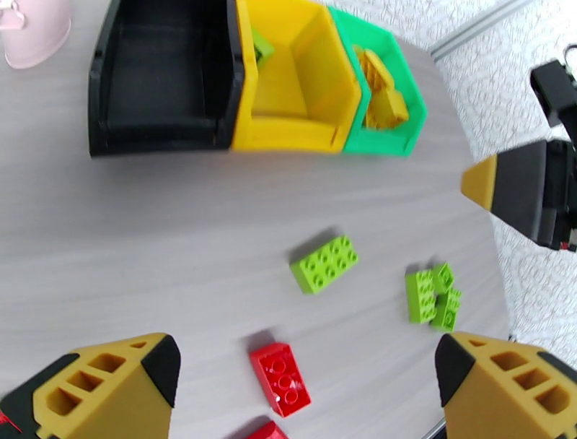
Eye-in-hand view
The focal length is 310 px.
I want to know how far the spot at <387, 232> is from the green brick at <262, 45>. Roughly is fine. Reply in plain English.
Straight-line distance, the spot at <387, 232> to the green brick at <262, 45>: 0.26 m.
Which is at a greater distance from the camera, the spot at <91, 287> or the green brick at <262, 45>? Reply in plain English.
As for the spot at <91, 287> and the green brick at <262, 45>, the farther away is the green brick at <262, 45>.
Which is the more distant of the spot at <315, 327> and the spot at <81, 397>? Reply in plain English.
Depth comparison of the spot at <315, 327> and the spot at <81, 397>: the farther is the spot at <315, 327>.
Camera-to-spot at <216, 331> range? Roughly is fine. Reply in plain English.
The range from the camera to the spot at <216, 331> is 0.23 m.
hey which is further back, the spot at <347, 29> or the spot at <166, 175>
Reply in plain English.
Ranking the spot at <347, 29> and the spot at <166, 175> by depth, the farther comes out as the spot at <347, 29>.
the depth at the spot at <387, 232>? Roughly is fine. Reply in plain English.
Looking through the camera, the spot at <387, 232> is about 0.37 m away.
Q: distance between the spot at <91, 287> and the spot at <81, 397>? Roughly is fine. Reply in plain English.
The direct distance between the spot at <91, 287> and the spot at <81, 397> works out to 0.18 m.
